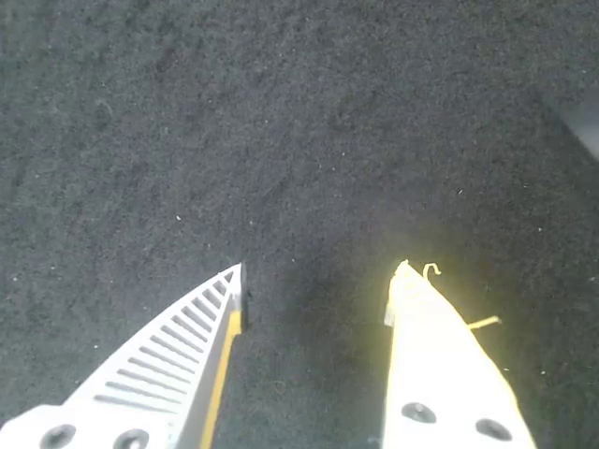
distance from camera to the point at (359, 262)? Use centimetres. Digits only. 16.3
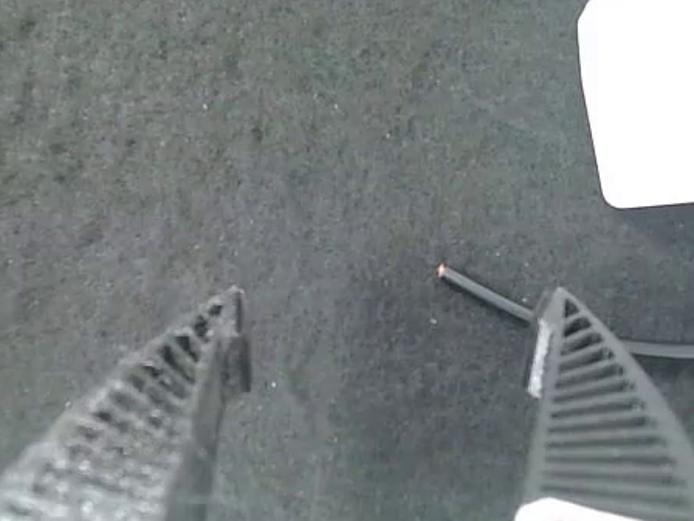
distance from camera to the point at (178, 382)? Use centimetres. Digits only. 10.3
